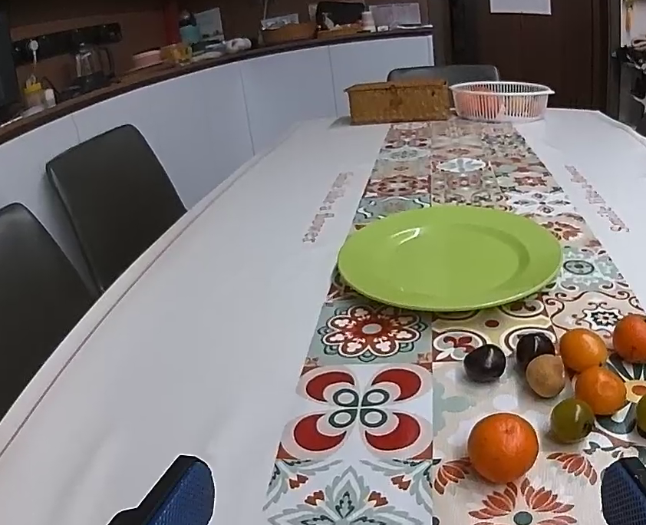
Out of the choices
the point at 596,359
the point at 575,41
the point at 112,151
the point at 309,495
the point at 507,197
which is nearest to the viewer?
the point at 309,495

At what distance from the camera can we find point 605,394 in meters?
0.24

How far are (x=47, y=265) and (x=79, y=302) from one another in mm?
101

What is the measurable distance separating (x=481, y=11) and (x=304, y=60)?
0.99m

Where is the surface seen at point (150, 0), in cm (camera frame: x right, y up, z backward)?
(-91.4, 132.7, -201.2)

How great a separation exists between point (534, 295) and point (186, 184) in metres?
1.47

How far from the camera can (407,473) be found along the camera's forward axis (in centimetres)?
25.3

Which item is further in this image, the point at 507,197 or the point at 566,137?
the point at 566,137

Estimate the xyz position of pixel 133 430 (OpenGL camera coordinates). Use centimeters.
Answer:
(-15.2, -12.3, -32.9)

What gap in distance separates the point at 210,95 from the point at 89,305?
1.22 meters

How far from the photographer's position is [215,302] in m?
0.48

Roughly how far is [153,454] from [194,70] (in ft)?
5.63

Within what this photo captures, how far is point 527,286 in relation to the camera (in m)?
0.37

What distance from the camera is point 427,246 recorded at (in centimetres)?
49.3

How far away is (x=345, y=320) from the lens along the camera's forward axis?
16.08 inches

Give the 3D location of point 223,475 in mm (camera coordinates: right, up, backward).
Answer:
(-68, -133, -277)

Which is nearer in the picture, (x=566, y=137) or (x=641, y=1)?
(x=566, y=137)

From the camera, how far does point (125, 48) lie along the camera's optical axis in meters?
1.87

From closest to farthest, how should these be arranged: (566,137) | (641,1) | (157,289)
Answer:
(157,289), (566,137), (641,1)

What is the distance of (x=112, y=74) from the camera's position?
1.68m

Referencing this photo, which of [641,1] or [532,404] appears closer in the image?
[532,404]

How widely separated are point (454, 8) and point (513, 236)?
7.345 ft

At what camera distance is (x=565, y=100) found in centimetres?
226.4
